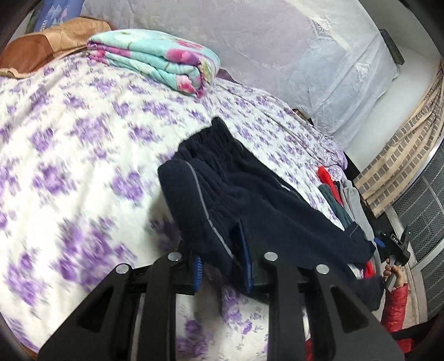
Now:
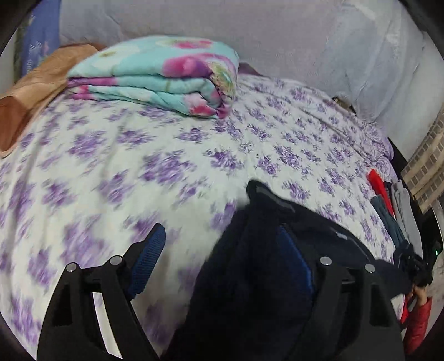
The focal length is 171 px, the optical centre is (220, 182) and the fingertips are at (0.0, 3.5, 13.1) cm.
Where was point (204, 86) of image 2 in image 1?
[192, 71]
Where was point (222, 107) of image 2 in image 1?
[201, 89]
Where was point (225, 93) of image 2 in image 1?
[206, 79]
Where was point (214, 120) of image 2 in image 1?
[193, 98]
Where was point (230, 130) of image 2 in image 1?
[204, 104]
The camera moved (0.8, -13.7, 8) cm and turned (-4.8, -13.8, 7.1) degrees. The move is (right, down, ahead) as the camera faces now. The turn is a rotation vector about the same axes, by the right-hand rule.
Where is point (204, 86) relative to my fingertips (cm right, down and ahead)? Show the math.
Match in image 1: (192, 71)
Lens distortion: too large to triangulate
Depth: about 28.4 cm
Right of the camera: about -3.1 cm
Down from the camera: about -18.0 cm
Offset = (right, down, depth) - fingertips = (-3.1, -18.0, 28.4) - (0.0, 3.5, 13.1) = (-3.1, -21.5, 15.3) cm
Between the fingers? no
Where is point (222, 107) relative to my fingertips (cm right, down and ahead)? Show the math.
Match in image 1: (201, 89)
Lens distortion: too large to triangulate
Depth: about 32.0 cm
Right of the camera: about 0.5 cm
Down from the camera: about -15.1 cm
Offset = (right, down, depth) - fingertips = (0.5, -15.1, 32.0) - (0.0, 3.5, 13.1) = (0.5, -18.6, 18.9) cm
Between the fingers? no
